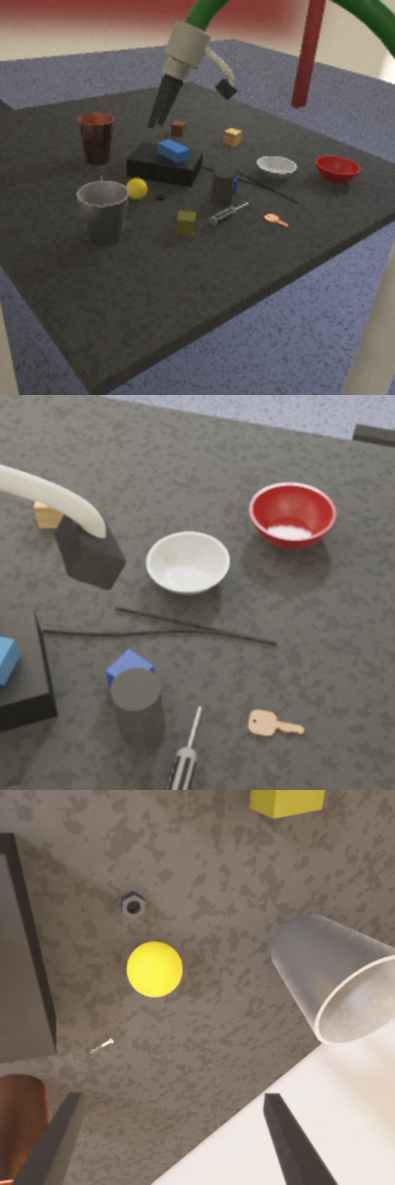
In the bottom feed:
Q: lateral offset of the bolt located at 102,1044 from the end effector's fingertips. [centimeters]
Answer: Left 6.8 centimeters.
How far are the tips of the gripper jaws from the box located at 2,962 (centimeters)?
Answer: About 13.2 centimeters.
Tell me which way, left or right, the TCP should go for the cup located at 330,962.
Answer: Right.
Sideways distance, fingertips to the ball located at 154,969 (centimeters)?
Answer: Left 1.4 centimeters.
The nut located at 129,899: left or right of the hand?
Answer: Left.
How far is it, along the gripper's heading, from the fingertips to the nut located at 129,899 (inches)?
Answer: About 5.1 inches.
